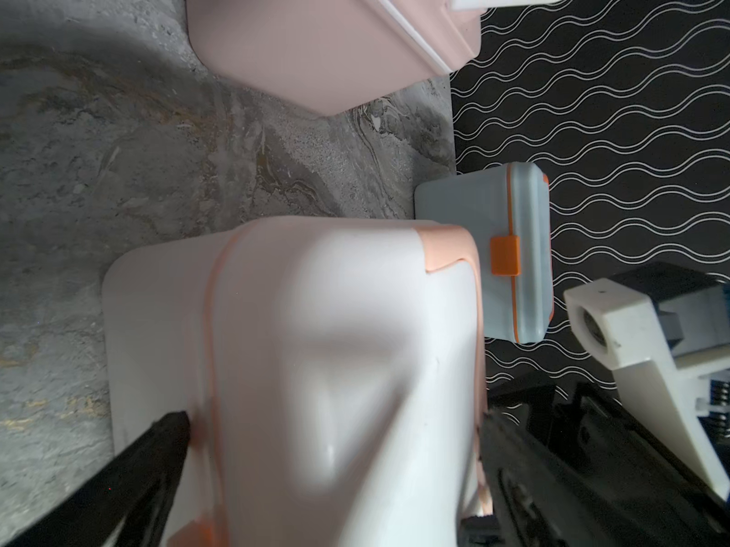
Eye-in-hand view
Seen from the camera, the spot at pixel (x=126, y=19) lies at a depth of 15.7 cm.
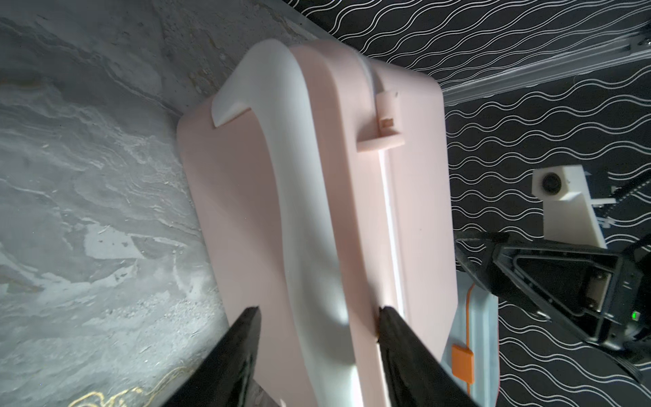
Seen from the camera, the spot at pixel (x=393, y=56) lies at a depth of 44.5 cm.
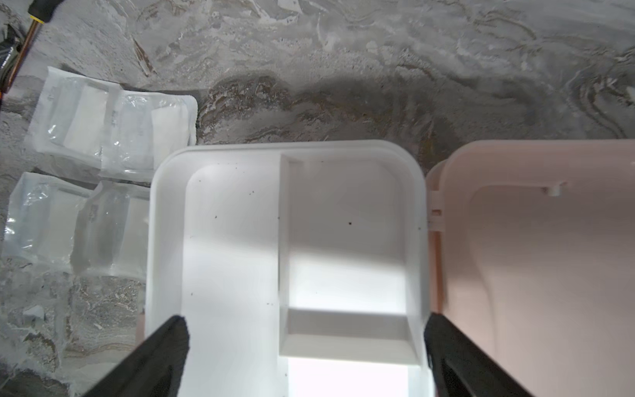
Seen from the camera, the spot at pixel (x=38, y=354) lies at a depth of 28.9 cm.
